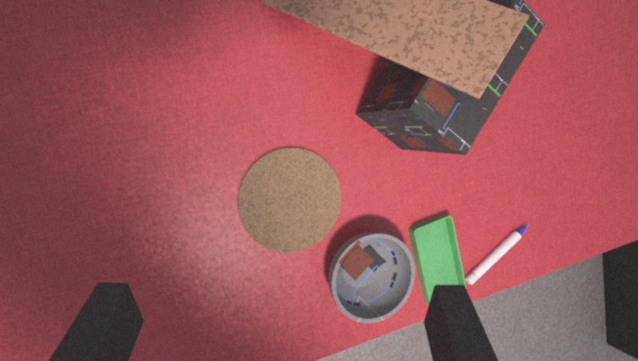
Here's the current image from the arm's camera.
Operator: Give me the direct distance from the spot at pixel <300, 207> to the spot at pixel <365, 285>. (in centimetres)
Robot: 11.6
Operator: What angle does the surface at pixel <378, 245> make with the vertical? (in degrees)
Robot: 50
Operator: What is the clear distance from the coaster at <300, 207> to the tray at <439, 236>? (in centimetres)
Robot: 8.7
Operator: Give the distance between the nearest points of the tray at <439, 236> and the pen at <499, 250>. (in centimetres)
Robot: 0.8
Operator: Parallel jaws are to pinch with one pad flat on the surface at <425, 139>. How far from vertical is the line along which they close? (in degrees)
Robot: 90
